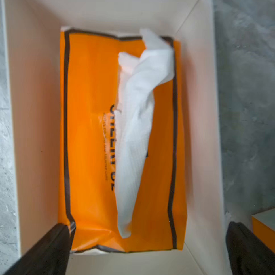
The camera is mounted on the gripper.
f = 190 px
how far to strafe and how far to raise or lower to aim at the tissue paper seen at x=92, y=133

Left: 1.7 inches, up: 0.6 inches

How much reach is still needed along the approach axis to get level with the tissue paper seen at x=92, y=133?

~2.7 inches

